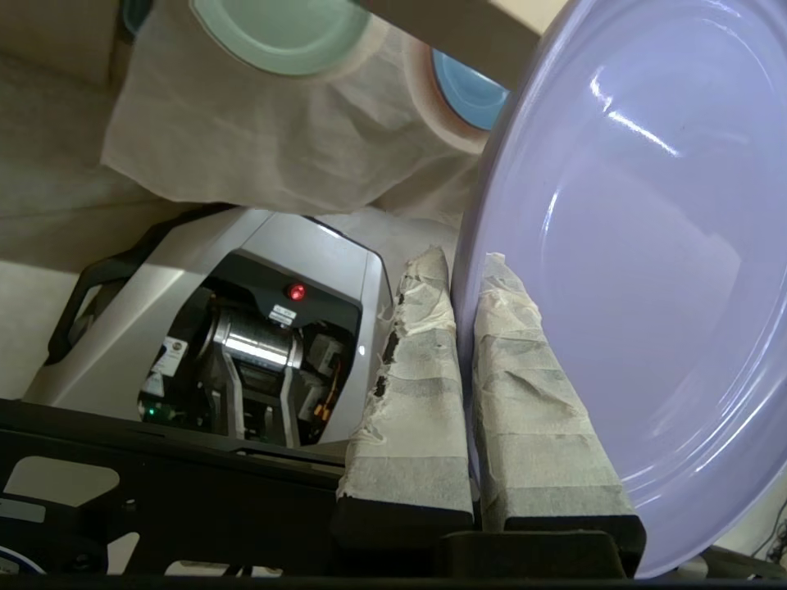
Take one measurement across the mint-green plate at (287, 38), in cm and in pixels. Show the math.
Physical size: about 15.3 cm
Opposite edges: (215, 38), (360, 38)
Size in pixels = 360 - 215 = 145 px
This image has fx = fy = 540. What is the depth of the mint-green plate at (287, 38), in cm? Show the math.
Distance = focal length * physical size / size in pixels = 540 * 15.3 / 145 = 57.0 cm
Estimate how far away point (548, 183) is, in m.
0.153
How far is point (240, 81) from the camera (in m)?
0.570
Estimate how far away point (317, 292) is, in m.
0.901
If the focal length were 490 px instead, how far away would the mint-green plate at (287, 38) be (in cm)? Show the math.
Distance = focal length * physical size / size in pixels = 490 * 15.3 / 145 = 51.7 cm
